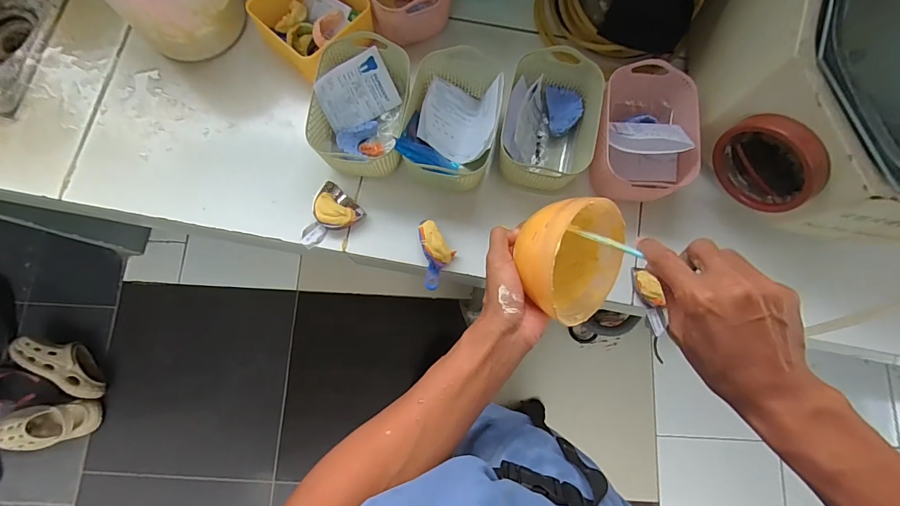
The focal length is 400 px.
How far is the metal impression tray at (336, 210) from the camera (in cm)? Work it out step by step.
Edges: (348, 195), (304, 246)
True size ≈ 9.1 cm
Size in pixels = √((348 - 304)² + (246 - 195)²) = 67 px
Depth = focal length × true size / size in pixels = 400 × 9.1 / 67 = 54.3 cm
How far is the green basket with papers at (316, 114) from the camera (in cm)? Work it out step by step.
Edges: (357, 32), (357, 176)
True size ≈ 19.7 cm
Size in pixels = 176 - 32 = 144 px
Depth = focal length × true size / size in pixels = 400 × 19.7 / 144 = 54.7 cm
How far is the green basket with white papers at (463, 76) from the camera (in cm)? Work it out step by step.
Edges: (466, 45), (440, 187)
True size ≈ 19.4 cm
Size in pixels = √((466 - 440)² + (187 - 45)²) = 144 px
Depth = focal length × true size / size in pixels = 400 × 19.4 / 144 = 53.9 cm
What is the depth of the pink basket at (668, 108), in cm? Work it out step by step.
Edges: (645, 59), (645, 201)
True size ≈ 19.3 cm
Size in pixels = 201 - 59 = 142 px
Depth = focal length × true size / size in pixels = 400 × 19.3 / 142 = 54.4 cm
